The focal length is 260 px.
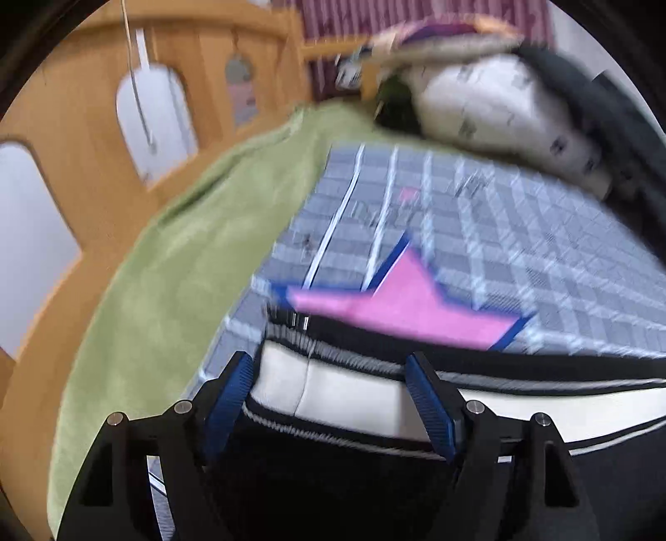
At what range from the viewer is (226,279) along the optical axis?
0.20m

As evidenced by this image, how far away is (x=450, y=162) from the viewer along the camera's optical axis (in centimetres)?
27.7

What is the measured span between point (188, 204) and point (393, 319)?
0.29 m

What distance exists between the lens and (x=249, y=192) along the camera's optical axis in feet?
0.98

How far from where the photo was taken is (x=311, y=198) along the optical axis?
0.881ft

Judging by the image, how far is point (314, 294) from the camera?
0.597ft

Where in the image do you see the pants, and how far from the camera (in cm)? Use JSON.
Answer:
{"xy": [341, 399], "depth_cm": 12.6}

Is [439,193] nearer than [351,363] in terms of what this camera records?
No

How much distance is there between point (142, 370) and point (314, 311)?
13.8 cm

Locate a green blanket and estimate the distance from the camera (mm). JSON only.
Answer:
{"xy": [166, 271], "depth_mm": 215}

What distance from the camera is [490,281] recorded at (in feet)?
0.57

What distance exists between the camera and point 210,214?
277 mm

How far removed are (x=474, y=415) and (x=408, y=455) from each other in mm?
56

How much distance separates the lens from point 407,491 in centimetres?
9.0

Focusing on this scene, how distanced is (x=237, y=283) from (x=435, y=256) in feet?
0.53

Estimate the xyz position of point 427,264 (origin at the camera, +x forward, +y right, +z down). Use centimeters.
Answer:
(19.1, 7.7, -2.0)

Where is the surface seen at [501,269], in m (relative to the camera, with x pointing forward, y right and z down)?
(0.181, 0.145, -0.017)

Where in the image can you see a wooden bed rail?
[83, 137]

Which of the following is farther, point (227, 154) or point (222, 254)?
point (227, 154)
